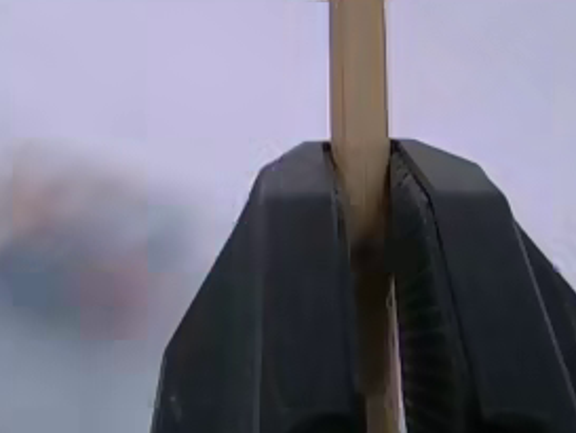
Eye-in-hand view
1. Relative to the camera, is the point at (250, 210) farther off than the point at (41, 208)? Return a boolean.
False
2. Measure how far the point at (296, 165) and the point at (363, 115) are from each other. Answer in centimetres.
About 1.2 cm
3. What's the distance to the point at (498, 313) from the camera position, in centimetres?
About 6.8 cm
